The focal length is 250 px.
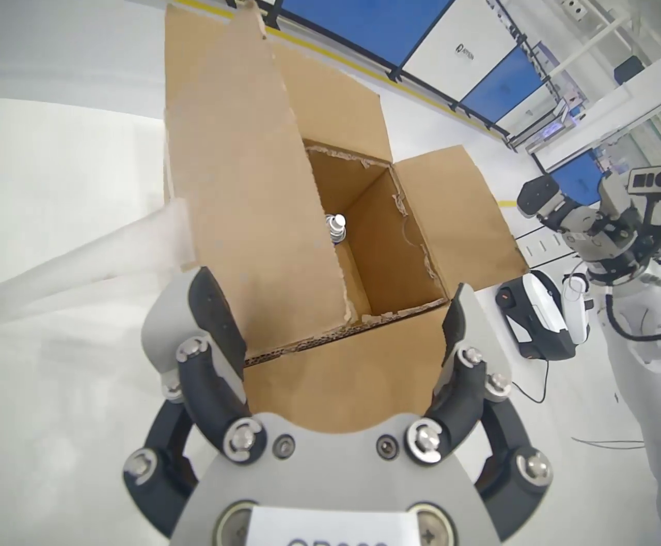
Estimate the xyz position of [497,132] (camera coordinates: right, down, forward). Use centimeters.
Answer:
(292.1, -256.6, 433.1)

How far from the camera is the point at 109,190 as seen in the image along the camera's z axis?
0.303 metres

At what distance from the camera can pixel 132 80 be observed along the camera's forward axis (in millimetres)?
1023

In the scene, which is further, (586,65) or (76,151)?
(586,65)

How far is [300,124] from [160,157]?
0.744 feet

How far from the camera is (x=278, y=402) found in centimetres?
17.3

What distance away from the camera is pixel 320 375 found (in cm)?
19.7

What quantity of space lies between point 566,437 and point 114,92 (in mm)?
3725

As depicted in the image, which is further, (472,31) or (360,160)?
(472,31)

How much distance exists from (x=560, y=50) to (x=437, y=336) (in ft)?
24.105

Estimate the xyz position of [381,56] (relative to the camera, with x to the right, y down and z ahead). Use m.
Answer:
(0.453, -2.180, 2.380)

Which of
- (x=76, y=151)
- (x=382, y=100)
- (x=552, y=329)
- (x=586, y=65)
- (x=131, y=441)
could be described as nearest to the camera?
(x=131, y=441)

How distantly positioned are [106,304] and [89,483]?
175 mm

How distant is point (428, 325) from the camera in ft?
0.943

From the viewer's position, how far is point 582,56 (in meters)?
4.343

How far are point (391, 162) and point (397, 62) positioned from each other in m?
3.009

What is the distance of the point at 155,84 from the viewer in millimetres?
1077

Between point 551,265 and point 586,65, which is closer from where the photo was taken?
point 551,265

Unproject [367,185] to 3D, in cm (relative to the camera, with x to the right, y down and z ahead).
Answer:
(5.5, -15.1, 42.4)

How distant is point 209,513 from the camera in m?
0.051

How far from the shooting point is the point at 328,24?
76.52 inches

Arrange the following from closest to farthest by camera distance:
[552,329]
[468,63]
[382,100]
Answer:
[552,329] → [382,100] → [468,63]

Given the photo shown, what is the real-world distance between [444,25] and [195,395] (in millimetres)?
3457
